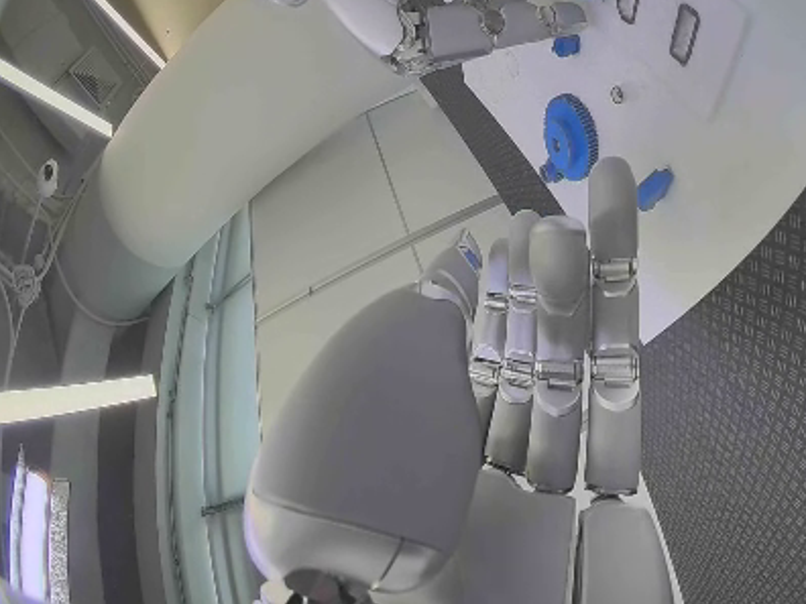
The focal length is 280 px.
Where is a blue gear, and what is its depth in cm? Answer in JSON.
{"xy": [568, 129], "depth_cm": 18.3}
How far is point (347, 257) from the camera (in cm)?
123.2
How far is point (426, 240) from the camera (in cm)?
118.4
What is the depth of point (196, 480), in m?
1.206
